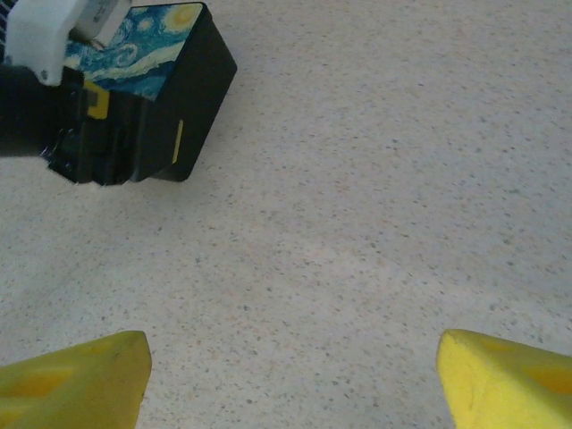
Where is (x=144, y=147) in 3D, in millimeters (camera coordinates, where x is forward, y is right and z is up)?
(243, -100, 50)

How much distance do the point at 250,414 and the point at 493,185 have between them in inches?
10.64

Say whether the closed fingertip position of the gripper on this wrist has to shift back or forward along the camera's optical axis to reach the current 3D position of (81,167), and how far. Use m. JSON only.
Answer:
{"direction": "forward", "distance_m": 0.131}

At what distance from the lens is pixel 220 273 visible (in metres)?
0.33

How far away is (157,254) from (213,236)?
0.211ft

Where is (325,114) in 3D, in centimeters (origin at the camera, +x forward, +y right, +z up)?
(36.8, 4.0, 10.9)

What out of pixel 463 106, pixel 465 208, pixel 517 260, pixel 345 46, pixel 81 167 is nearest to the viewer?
pixel 81 167

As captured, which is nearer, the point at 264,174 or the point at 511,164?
the point at 511,164

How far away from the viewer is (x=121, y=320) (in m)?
0.34

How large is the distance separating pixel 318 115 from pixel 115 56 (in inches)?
9.16

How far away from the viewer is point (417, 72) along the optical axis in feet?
1.16

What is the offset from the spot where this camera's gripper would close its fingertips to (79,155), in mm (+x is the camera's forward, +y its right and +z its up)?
(128, -134, 75)

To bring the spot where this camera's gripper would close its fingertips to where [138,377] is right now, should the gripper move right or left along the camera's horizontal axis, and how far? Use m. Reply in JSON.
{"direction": "left", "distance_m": 0.039}

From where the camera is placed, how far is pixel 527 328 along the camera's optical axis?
9.52 inches

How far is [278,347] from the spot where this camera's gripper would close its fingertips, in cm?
20.8

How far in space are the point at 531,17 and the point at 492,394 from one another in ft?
1.34

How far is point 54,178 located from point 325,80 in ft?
1.23

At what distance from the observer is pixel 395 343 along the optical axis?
26.3 cm

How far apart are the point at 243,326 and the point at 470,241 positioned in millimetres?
200

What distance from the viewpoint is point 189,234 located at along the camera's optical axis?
35.9 cm

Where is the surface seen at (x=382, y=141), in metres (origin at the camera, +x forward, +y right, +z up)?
(0.335, 0.092, 0.073)

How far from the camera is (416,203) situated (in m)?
0.30

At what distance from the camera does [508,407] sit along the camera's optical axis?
0.212 ft

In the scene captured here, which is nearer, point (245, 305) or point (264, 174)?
point (245, 305)

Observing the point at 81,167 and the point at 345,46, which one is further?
the point at 345,46

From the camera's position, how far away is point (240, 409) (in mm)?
277

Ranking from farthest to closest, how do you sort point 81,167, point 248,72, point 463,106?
point 248,72 → point 463,106 → point 81,167
